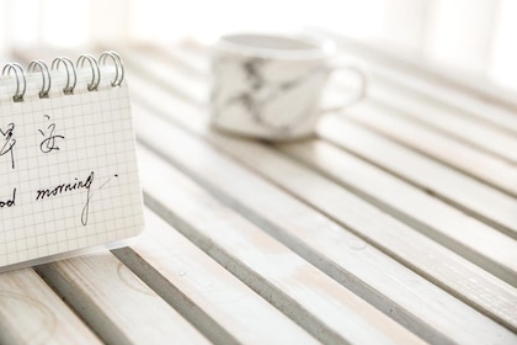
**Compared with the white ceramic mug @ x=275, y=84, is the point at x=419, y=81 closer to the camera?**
no

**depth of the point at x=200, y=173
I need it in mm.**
949 mm

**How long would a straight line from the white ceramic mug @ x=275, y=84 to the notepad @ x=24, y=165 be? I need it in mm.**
263 mm

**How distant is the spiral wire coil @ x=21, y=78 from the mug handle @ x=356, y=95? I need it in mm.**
338 mm

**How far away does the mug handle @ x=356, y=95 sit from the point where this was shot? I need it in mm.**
1051 mm

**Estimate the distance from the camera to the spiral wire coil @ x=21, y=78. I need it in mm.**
787 mm

